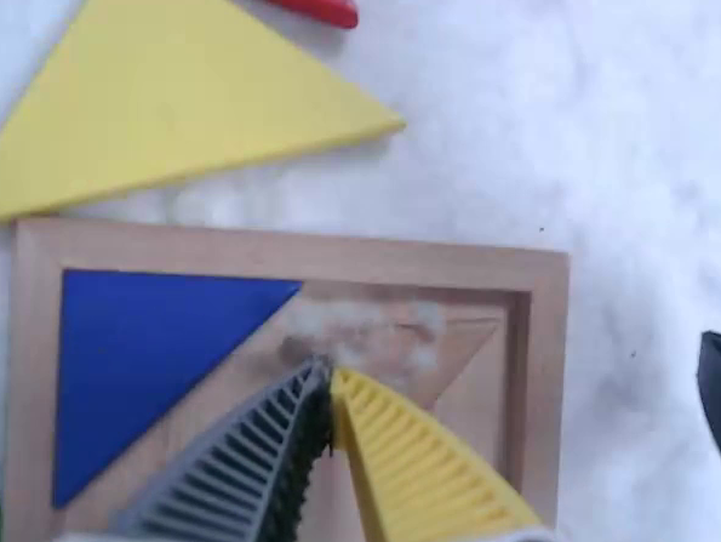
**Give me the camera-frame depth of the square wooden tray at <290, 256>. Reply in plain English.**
The square wooden tray at <290, 256> sits 112 mm from the camera.

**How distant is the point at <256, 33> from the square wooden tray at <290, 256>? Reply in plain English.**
The vector from the square wooden tray at <290, 256> to the point at <256, 33> has a length of 43 mm.

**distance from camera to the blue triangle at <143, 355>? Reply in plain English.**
The blue triangle at <143, 355> is at a depth of 108 mm.

